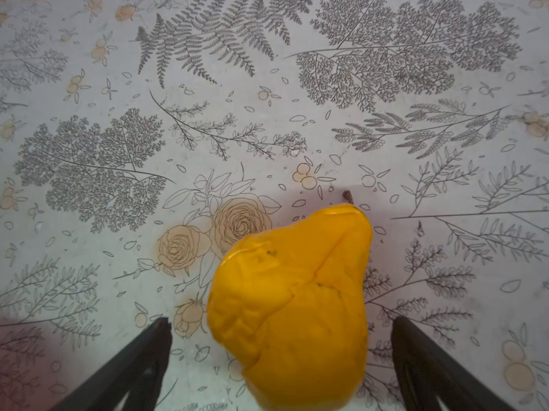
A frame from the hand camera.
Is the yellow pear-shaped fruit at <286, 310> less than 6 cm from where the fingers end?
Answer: Yes
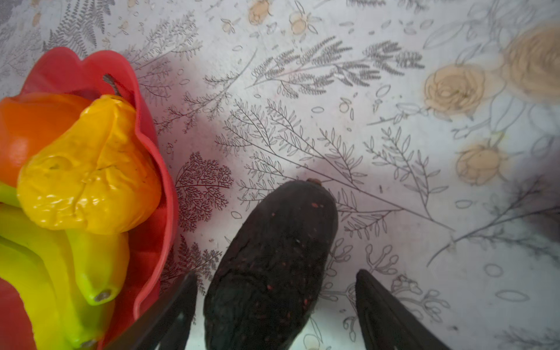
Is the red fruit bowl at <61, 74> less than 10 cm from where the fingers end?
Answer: No
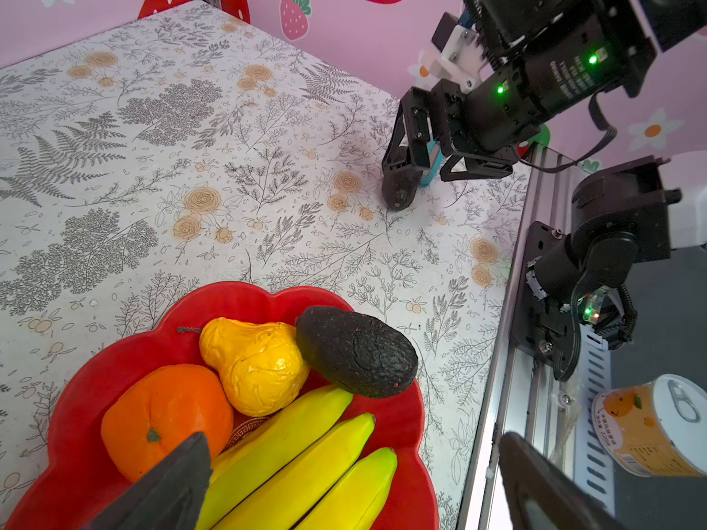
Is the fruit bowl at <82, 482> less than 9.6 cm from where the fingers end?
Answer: No
